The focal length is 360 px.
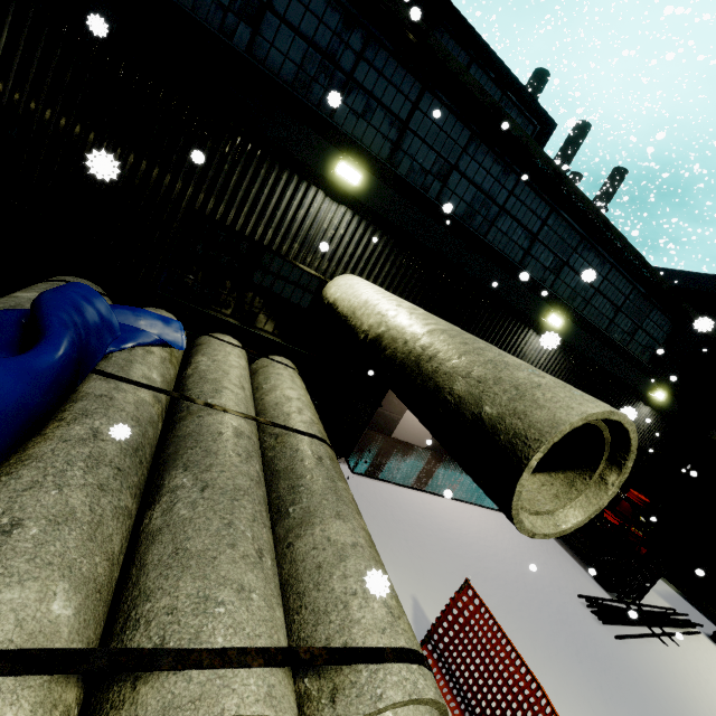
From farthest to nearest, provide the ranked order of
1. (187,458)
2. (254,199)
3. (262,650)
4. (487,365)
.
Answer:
1. (254,199)
2. (187,458)
3. (487,365)
4. (262,650)

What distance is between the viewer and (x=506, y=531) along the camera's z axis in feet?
31.0

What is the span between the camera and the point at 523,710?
3.59 meters

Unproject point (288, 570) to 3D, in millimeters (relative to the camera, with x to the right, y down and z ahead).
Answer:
(-563, 1707, 2883)

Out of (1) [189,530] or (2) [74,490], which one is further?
(1) [189,530]

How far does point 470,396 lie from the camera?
111 inches

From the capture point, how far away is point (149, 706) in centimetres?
158

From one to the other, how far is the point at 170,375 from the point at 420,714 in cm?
409

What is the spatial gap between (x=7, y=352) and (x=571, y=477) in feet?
15.2

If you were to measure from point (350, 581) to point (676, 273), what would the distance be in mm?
19353

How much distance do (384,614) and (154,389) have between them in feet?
9.49

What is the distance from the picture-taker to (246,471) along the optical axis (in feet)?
10.6

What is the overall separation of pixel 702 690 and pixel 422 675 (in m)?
9.54

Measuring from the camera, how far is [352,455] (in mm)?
8781

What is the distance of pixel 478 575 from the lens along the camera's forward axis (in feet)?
22.9

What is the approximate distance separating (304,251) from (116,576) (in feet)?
17.7

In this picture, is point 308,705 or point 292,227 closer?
point 308,705

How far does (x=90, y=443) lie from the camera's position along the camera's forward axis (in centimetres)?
259

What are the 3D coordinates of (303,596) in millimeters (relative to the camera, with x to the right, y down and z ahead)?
(-400, 1759, 2637)

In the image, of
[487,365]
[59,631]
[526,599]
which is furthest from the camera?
[526,599]

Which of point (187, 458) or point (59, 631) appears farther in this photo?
point (187, 458)

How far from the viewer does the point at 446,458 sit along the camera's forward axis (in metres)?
12.2

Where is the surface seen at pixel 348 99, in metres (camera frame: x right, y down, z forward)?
(-0.16, -4.30, 5.94)
